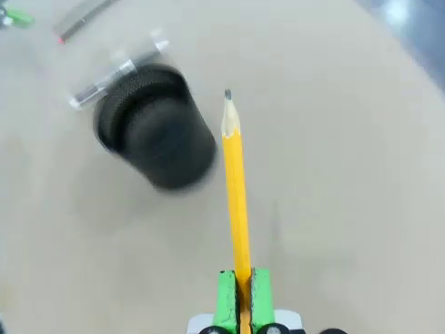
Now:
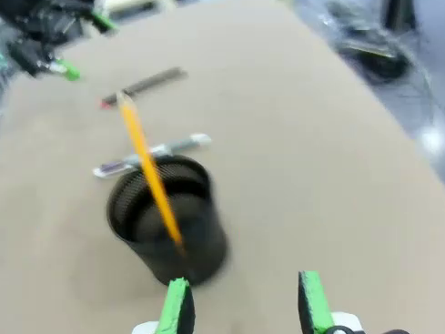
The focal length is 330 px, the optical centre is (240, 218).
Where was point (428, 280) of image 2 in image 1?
[405, 142]
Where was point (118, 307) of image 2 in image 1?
[124, 220]
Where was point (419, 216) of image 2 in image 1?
[388, 83]
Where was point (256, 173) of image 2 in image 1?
[224, 66]
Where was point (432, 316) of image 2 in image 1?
[414, 175]
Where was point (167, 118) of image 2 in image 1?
[127, 35]
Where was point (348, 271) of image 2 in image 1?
[328, 142]
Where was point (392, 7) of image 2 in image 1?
out of view
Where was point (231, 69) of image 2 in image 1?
out of view
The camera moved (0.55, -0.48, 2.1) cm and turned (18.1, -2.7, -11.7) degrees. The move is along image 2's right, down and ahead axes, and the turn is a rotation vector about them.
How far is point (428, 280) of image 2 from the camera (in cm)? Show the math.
Same point in image 1: (405, 142)
Lens distortion: too large to triangulate
Depth by eye ≈ 28.5 cm
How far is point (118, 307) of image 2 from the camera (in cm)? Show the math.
Same point in image 1: (124, 220)
Lens distortion: too large to triangulate
Depth by eye ≈ 29.9 cm
